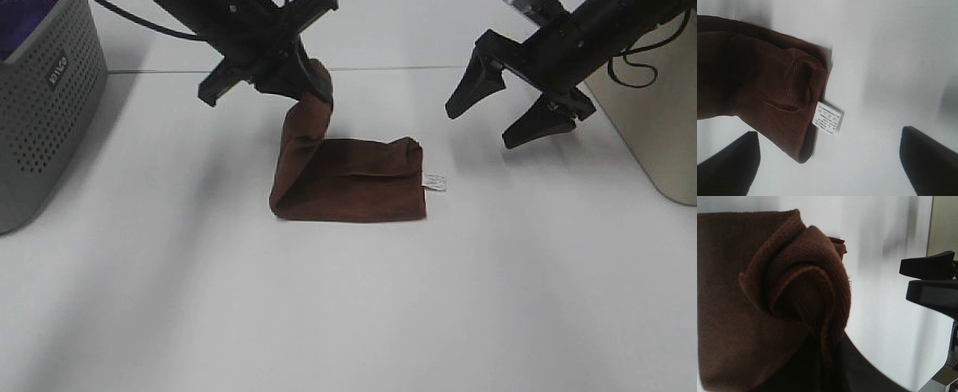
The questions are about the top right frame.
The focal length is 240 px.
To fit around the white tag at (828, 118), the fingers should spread 2.8 cm.
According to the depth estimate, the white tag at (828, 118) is 23.4 cm from the camera.
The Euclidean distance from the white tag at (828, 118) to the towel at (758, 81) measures 9.0 cm.
